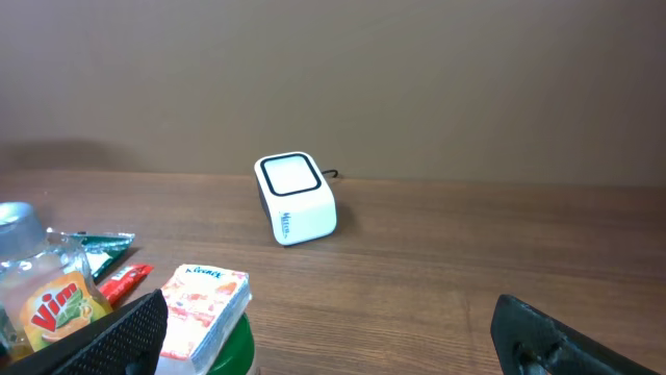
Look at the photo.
The approach depth from the fingertips to the bottle at (52, 300) is about 10.6 cm.
